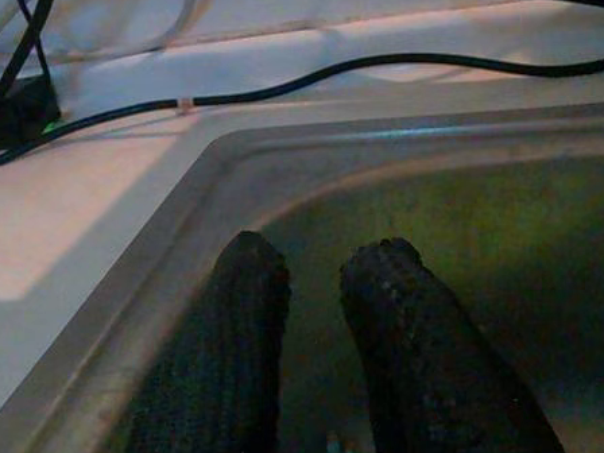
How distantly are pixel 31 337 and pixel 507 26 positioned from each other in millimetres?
278

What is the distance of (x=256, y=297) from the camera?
81 mm

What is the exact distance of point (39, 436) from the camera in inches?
5.47

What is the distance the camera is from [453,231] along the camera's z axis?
253mm

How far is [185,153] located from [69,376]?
0.163m

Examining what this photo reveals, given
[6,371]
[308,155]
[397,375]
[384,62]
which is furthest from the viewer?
[384,62]

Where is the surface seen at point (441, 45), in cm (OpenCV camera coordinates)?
(7.9, -10.3, 30.9)

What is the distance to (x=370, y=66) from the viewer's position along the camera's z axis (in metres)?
0.326

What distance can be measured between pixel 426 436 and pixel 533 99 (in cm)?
25.5

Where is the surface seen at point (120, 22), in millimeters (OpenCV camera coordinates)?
(-120, -134, 348)

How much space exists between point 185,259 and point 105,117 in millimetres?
184

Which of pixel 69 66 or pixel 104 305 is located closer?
pixel 104 305

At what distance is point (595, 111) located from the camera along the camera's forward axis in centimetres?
25.5

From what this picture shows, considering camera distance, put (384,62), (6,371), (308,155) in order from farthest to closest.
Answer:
(384,62) → (308,155) → (6,371)

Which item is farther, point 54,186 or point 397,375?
point 54,186

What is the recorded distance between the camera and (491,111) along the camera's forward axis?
26.9cm

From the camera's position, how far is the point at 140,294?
0.187m

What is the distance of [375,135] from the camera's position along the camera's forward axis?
26.8 cm

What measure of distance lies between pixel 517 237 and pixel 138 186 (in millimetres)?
185

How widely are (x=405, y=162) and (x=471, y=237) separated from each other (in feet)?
0.156

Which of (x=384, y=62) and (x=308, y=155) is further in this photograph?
(x=384, y=62)

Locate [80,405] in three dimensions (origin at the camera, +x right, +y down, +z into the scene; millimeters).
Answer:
(-62, 50, 148)

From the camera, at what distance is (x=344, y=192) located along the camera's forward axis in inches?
9.53
